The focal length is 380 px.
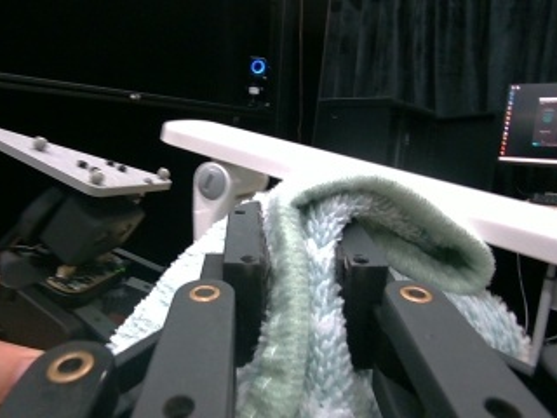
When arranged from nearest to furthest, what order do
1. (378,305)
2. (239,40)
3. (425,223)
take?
(378,305), (425,223), (239,40)

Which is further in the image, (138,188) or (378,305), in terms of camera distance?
(138,188)

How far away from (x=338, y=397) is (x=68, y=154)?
0.163m

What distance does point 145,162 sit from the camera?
1296 mm

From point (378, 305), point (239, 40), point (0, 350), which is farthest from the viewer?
point (239, 40)

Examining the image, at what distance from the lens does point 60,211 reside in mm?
160

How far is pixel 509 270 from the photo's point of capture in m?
1.897

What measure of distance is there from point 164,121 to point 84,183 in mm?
1238

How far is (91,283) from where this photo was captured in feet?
0.585

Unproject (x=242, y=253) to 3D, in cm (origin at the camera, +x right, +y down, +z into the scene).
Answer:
(-0.8, 0.9, 8.0)

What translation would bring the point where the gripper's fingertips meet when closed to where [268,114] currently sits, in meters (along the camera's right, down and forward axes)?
(-0.047, -0.425, 1.556)

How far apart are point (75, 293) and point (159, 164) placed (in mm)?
1239

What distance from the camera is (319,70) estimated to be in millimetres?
1685

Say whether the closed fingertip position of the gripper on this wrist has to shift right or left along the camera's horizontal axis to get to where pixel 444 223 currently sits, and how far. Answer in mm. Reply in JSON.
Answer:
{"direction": "right", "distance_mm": 44}

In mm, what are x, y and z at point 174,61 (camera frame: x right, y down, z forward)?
(-364, -516, 1300)

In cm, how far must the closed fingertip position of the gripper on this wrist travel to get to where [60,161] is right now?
11.4

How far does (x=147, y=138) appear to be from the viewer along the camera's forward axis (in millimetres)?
1277

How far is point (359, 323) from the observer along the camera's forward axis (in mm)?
80

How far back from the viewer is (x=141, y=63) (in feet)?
3.963

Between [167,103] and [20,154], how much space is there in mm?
1223

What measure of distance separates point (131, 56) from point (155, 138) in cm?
27.5

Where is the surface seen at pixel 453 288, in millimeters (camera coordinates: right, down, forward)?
(46, 21, 102)

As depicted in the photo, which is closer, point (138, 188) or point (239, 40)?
point (138, 188)

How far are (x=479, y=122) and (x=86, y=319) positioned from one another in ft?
6.212

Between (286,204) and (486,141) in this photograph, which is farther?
(486,141)

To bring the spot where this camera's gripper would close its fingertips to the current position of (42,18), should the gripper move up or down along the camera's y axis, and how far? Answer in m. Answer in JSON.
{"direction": "up", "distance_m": 0.519}

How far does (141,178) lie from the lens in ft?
0.618
